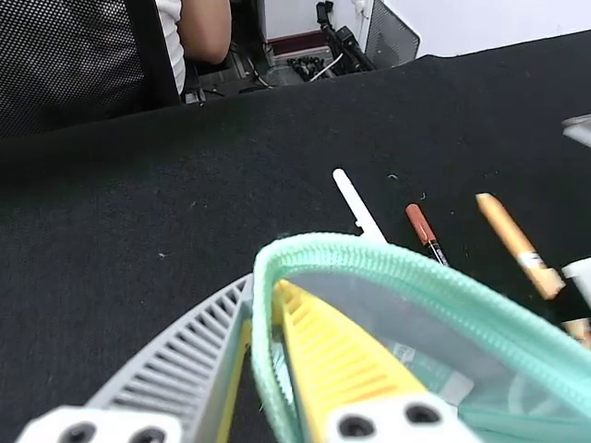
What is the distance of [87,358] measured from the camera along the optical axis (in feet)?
0.929

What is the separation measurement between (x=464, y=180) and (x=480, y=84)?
4.57 inches

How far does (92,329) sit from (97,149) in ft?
0.536

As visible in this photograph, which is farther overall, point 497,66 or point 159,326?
point 497,66

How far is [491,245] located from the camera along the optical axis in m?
0.312

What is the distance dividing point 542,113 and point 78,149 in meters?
0.413

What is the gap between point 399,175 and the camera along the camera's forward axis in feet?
1.143

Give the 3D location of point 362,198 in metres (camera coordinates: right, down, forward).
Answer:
(0.062, -0.014, 0.337)

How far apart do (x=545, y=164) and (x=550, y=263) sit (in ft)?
0.297

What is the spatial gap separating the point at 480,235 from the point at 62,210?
0.327 meters

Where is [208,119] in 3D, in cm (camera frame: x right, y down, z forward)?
(-7.2, -8.9, 38.9)

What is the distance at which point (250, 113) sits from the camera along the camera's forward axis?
0.391 metres

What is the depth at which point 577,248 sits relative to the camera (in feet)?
0.998

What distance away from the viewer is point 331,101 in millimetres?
396

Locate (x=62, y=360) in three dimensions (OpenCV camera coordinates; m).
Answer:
(-0.150, 0.097, 0.283)

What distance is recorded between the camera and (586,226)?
12.30 inches

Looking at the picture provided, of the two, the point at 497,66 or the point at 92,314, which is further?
the point at 497,66

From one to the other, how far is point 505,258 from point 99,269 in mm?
299

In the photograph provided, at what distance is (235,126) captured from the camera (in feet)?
1.258

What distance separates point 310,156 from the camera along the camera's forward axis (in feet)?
1.187
